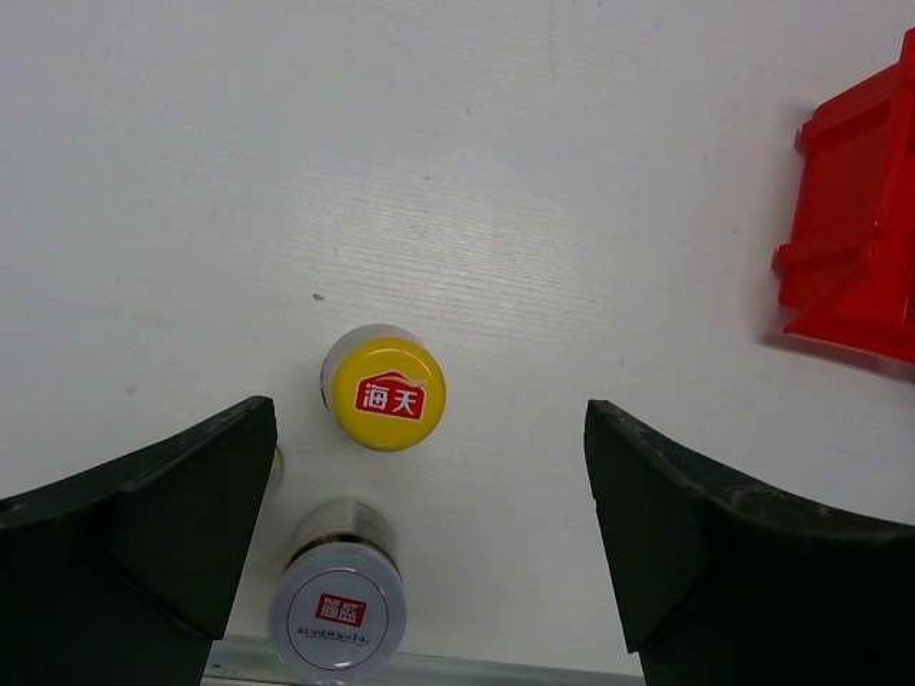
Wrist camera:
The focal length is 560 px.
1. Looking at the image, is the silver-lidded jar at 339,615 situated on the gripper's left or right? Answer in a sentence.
To bring the tool in line with the silver-lidded jar at 339,615, nudge it left.
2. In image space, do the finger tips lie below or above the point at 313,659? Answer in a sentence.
The finger tips appear above the point at 313,659 in the image.
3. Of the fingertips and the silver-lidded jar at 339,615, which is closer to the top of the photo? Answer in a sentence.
The fingertips are nearer the top of the photo than the silver-lidded jar at 339,615.
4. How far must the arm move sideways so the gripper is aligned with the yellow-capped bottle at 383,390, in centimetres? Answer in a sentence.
The horizontal offset in the image from the tool tip to the yellow-capped bottle at 383,390 is 1.2 cm to the left.
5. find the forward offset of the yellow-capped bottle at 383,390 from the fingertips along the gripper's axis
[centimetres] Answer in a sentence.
For the fingertips to be even with the yellow-capped bottle at 383,390, the arm must advance 0.9 cm.
